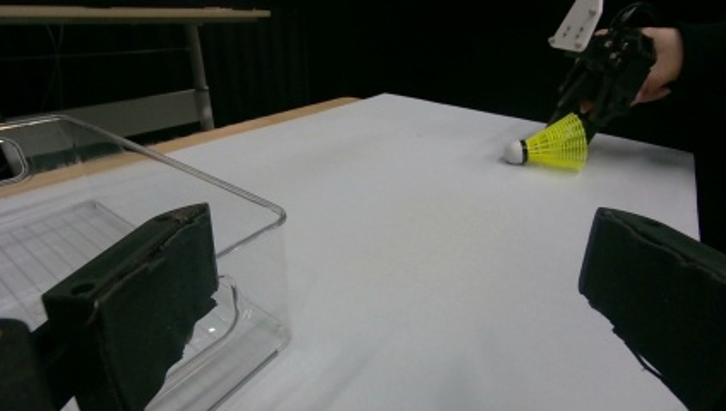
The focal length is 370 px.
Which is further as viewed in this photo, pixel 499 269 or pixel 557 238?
pixel 557 238

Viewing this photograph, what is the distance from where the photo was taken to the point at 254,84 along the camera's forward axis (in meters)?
1.815

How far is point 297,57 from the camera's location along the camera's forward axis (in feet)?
6.170

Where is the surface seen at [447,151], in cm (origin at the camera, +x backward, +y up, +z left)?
(-47.1, 6.9, -10.7)

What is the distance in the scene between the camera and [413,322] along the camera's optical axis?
21.9 cm

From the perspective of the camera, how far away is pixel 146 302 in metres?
0.064

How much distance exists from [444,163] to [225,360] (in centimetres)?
33.6

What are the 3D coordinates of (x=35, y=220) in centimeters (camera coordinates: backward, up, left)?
(-29.4, -1.1, 26.2)

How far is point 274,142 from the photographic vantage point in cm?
46.6

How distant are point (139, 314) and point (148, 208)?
0.746 feet

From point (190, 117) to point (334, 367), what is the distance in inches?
69.11

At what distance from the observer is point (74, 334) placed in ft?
0.177

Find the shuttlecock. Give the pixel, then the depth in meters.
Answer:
[557,144], 0.418 meters

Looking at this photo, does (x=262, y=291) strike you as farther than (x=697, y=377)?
Yes

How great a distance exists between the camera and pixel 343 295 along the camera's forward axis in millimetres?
237

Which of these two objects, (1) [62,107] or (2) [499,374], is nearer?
(2) [499,374]

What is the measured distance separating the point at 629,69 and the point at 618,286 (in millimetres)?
408

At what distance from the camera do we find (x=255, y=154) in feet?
1.413
